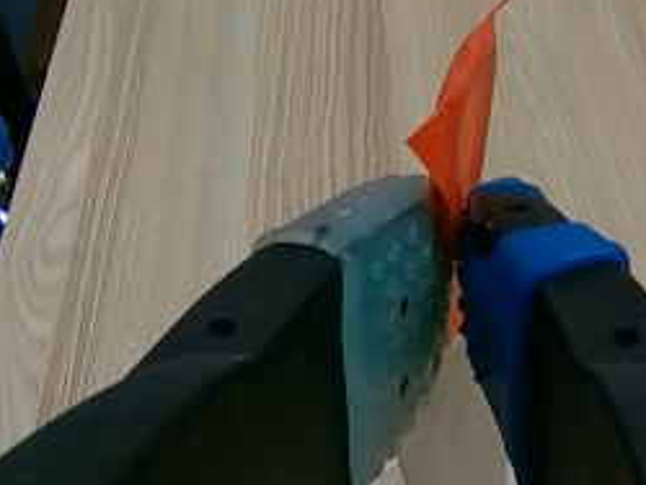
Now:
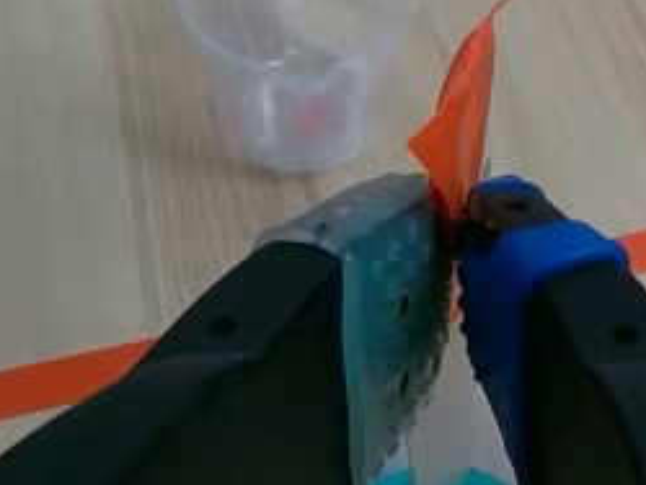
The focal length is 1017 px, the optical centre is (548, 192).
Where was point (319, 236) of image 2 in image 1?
on the gripper
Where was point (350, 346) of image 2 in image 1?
on the gripper
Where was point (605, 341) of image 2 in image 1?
on the gripper
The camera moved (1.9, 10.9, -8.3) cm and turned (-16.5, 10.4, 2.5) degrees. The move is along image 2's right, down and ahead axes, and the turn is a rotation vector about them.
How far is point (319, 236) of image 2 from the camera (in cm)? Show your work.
Match in image 1: it moves with the camera, so can't triangulate
Estimated depth ≈ 10.4 cm
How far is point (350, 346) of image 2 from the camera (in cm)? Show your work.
Match in image 1: it moves with the camera, so can't triangulate
Estimated depth ≈ 10.4 cm
